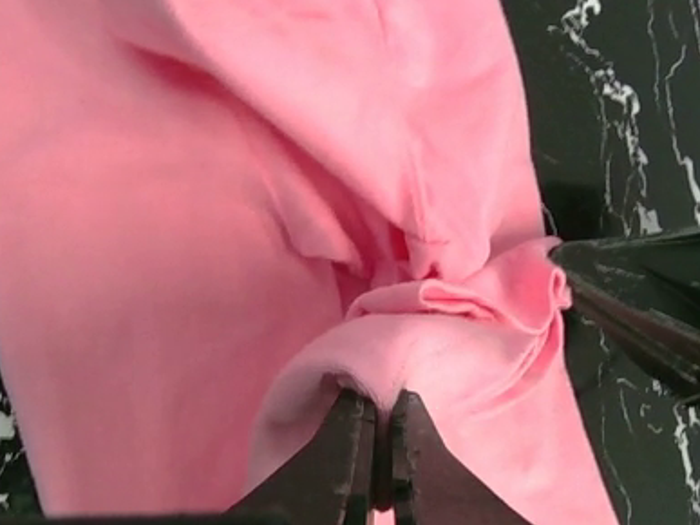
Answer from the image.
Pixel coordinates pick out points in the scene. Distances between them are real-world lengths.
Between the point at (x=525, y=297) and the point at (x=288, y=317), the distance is 9.7 cm.
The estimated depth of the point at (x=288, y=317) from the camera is 23.9 cm.
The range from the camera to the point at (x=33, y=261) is 20.1 cm.
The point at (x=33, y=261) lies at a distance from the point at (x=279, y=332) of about 7.7 cm.
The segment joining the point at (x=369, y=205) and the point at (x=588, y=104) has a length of 17.8 cm.
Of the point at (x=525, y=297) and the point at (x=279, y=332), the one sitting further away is the point at (x=525, y=297).
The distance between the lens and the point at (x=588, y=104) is 36.0 cm.
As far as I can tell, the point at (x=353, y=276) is 25.3 cm from the camera.
